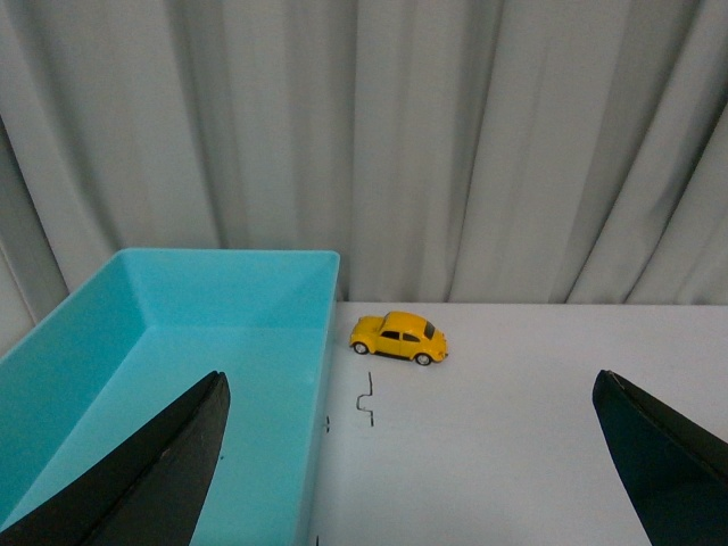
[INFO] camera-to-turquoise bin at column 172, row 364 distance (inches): 19.0
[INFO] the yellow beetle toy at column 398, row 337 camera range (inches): 18.7
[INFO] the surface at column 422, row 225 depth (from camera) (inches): 20.8
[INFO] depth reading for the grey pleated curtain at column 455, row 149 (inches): 18.7
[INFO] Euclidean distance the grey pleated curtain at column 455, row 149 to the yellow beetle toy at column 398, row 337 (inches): 8.1
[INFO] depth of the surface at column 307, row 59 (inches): 17.0
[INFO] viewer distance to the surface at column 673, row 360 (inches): 19.8
